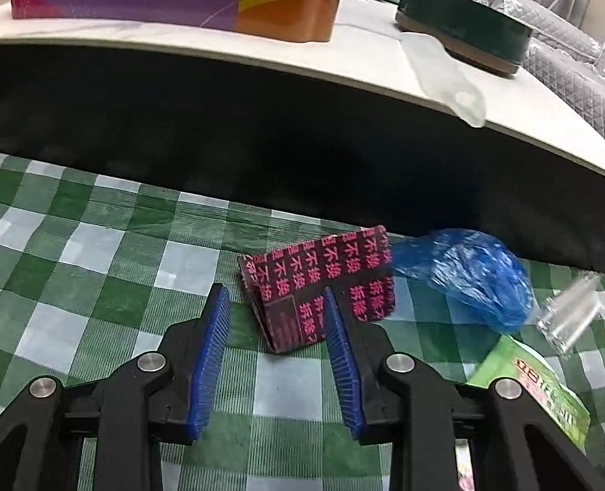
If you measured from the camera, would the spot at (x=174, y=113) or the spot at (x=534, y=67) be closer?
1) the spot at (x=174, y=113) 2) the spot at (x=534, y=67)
1) the spot at (x=174, y=113)
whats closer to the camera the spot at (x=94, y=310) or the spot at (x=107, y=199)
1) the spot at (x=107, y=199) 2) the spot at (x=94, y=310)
2) the spot at (x=94, y=310)
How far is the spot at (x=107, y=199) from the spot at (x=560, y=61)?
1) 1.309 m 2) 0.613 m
1) 1.309 m
